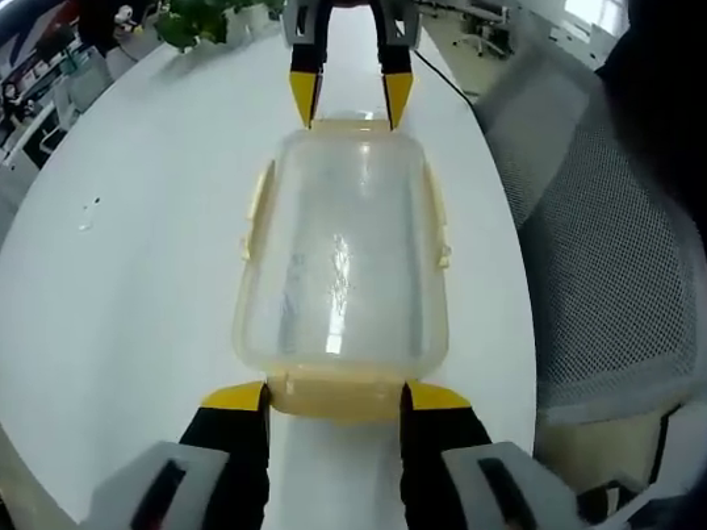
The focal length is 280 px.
Query: Which is nearer to the camera, would you say: the white table located at (118, 266) or pixel (329, 130)?
A: pixel (329, 130)
B: the white table located at (118, 266)
Result: A: pixel (329, 130)
Query: What's the camera's distance to pixel (524, 88)?
A: 16 centimeters
B: 28 centimeters
Result: B: 28 centimeters
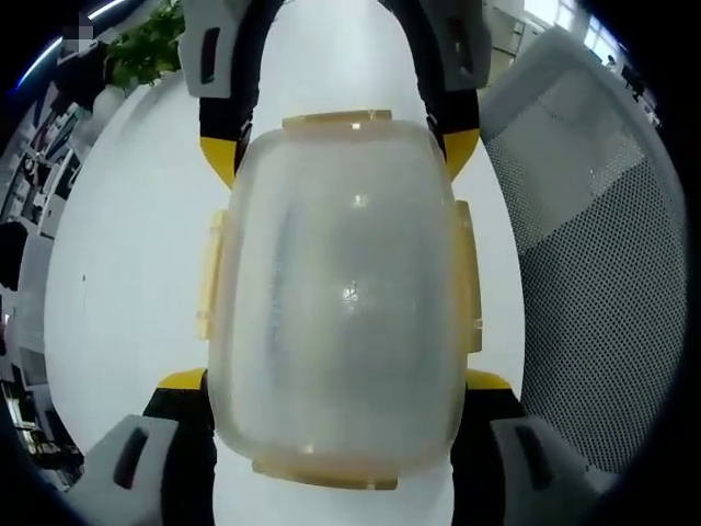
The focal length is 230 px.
Query: Which is nearer to the camera, would you say: pixel (262, 122) or pixel (297, 158)?
A: pixel (297, 158)
B: pixel (262, 122)
Result: A: pixel (297, 158)
Query: What's the camera's distance to pixel (333, 103)?
A: 21 centimeters
B: 38 centimeters
Result: A: 21 centimeters
